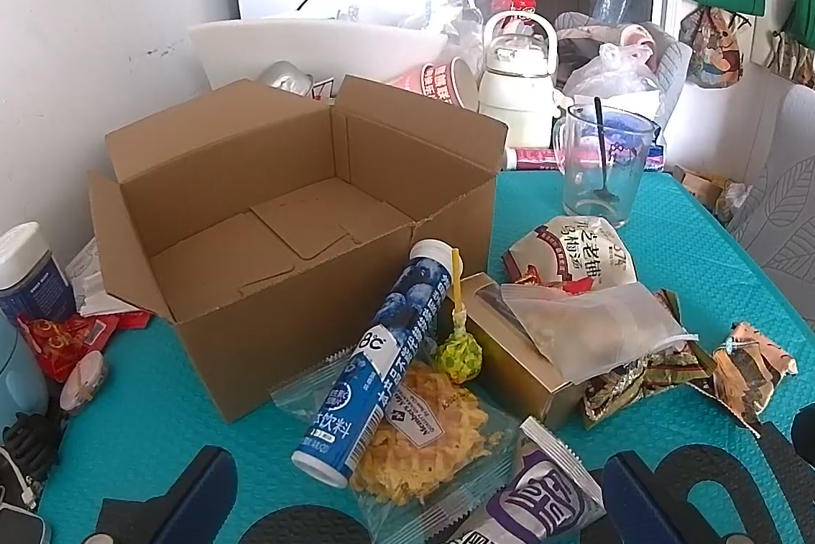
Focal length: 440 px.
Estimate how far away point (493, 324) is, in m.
0.247
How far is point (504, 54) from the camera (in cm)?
43.7
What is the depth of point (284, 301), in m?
0.229
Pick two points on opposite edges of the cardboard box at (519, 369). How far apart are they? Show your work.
Real size: about 8.8 cm
Endpoints: (466, 306), (563, 422)
Size in the image = sqrt((563 - 466)^2 + (422 - 306)^2) = 151 px
